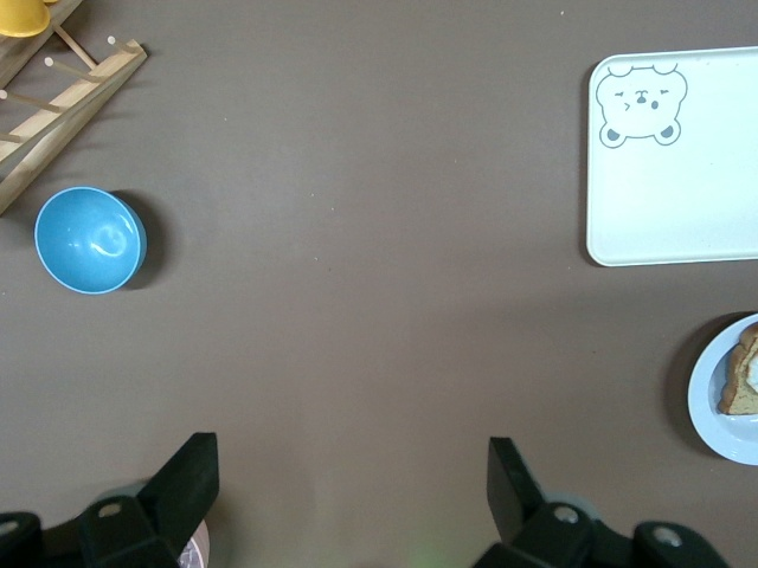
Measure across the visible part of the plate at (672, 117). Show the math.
True size ≈ 26.8 cm
Edge pixels: (672, 52), (672, 262)
Size in pixels = 262 - 52 = 210 px
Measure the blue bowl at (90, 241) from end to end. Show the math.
True size ≈ 13.2 cm
Edge pixels: (52, 276), (124, 204)
Size in pixels = √((124 - 52)² + (276 - 204)²) = 102 px
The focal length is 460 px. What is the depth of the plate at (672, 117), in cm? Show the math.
Depth = focal length · true size / size in pixels = 460 · 26.8 / 210 = 58.7 cm
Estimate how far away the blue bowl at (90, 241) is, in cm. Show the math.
Depth = focal length · true size / size in pixels = 460 · 13.2 / 102 = 59.5 cm
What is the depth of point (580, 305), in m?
0.63
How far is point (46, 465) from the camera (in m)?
0.68
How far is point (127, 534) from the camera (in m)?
0.10
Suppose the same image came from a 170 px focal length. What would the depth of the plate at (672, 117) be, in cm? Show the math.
Depth = focal length · true size / size in pixels = 170 · 26.8 / 210 = 21.7 cm
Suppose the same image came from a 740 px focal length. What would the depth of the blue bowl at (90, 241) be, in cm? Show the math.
Depth = focal length · true size / size in pixels = 740 · 13.2 / 102 = 95.8 cm
